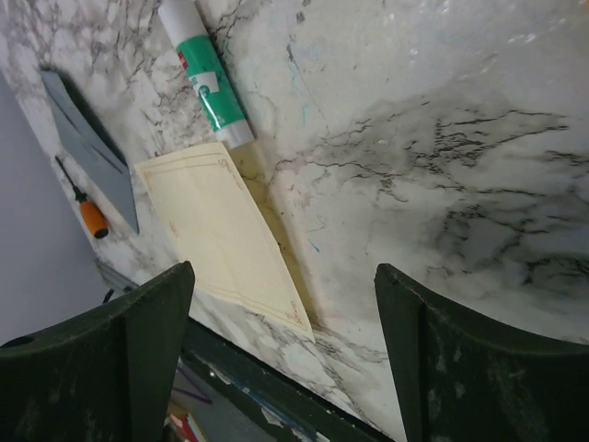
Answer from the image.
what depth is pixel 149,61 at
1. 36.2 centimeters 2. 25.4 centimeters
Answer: 2. 25.4 centimeters
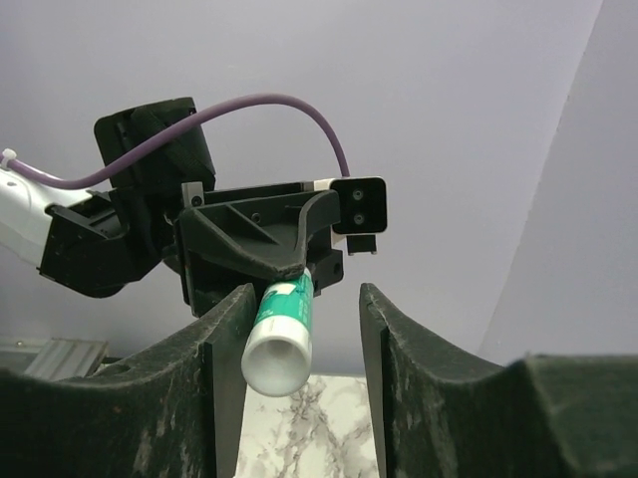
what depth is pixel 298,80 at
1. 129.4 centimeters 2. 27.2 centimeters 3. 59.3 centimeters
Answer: 3. 59.3 centimeters
